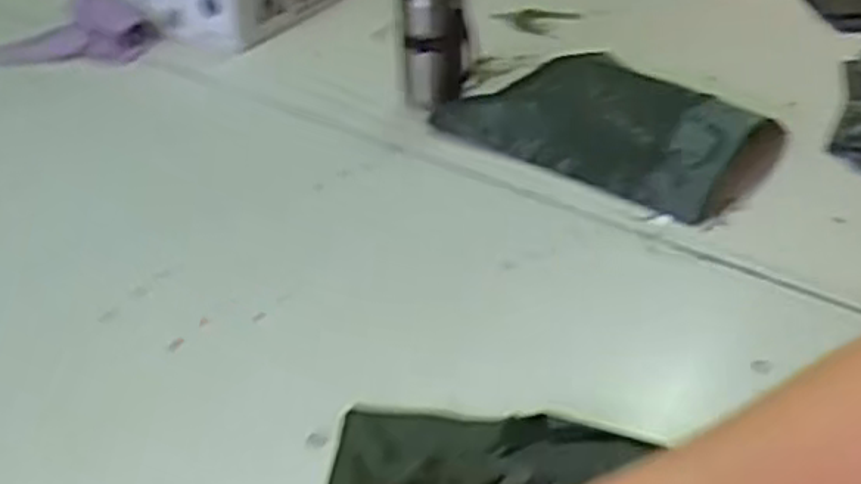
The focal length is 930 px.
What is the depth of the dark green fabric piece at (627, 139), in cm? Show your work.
Edges: (459, 99), (737, 202)
Actual size ≈ 31.1 cm
Size in pixels = √((737 - 459)² + (202 - 99)²) = 296 px
Distance from the camera = focal length × actual size / size in pixels = 930 × 31.1 / 296 = 97.7 cm
